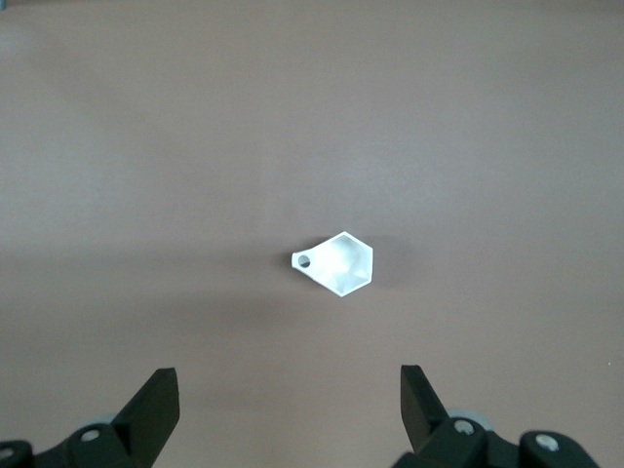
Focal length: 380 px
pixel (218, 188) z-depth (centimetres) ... 59.4
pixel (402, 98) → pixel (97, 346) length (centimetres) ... 63.0
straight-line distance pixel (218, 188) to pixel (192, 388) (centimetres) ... 33.1
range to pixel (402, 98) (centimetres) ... 57.5
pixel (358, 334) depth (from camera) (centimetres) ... 60.8
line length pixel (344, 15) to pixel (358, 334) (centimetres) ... 49.6
